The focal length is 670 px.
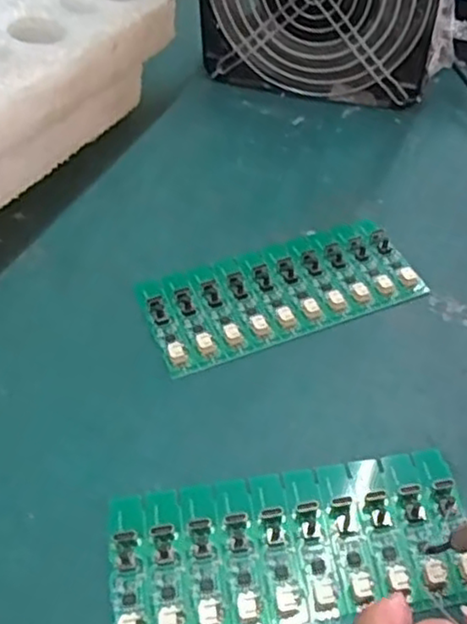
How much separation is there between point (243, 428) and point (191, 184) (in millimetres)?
172

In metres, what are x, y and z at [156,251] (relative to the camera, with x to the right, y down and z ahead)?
(-0.041, -0.032, 0.365)

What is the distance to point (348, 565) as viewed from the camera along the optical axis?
0.249 m

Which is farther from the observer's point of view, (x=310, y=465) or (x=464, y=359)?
(x=464, y=359)

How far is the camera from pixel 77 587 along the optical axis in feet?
0.816

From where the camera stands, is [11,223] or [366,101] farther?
[366,101]

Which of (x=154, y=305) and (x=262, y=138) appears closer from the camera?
(x=154, y=305)

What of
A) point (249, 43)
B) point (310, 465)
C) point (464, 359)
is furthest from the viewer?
point (249, 43)

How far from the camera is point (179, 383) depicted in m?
0.308

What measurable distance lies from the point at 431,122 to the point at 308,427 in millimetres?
259

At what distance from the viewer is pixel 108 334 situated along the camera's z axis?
1.070ft

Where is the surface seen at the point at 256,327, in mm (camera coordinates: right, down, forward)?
(12, 8, 323)

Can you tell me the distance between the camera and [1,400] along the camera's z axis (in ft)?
0.991

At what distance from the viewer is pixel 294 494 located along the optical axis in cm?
26.8

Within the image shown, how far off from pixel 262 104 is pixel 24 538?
0.318m

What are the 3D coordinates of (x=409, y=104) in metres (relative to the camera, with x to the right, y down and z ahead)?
(0.118, -0.139, 0.446)

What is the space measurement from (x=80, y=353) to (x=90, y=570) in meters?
0.103

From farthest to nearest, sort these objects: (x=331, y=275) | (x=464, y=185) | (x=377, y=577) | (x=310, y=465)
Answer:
(x=464, y=185) > (x=331, y=275) > (x=310, y=465) > (x=377, y=577)

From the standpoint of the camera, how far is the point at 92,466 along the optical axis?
28.1cm

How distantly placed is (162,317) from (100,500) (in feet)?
0.317

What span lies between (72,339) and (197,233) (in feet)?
0.316

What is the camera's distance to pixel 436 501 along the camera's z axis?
263 mm

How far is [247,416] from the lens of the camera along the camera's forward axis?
296 mm
